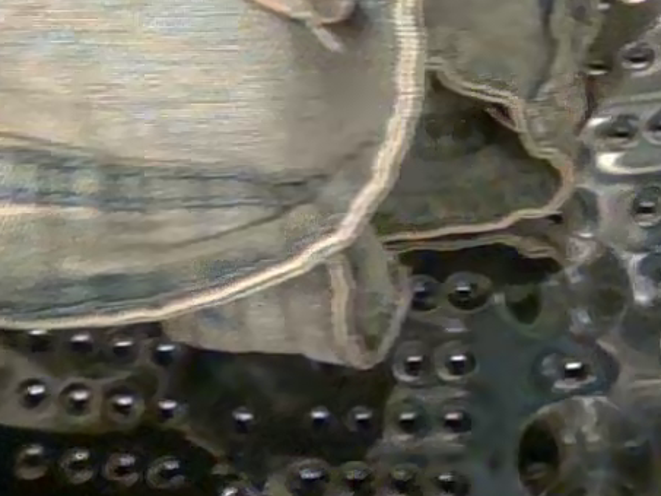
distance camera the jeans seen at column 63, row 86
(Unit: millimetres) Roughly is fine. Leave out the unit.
144
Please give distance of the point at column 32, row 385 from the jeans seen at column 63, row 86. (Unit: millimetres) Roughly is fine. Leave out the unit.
104
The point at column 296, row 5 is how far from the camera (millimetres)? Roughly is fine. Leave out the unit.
160
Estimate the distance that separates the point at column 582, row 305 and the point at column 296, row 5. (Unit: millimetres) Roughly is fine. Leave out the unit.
118
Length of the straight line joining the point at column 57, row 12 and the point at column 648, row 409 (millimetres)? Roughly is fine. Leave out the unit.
159
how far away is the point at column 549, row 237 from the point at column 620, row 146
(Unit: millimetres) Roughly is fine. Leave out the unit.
32
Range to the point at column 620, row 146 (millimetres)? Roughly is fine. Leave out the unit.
258
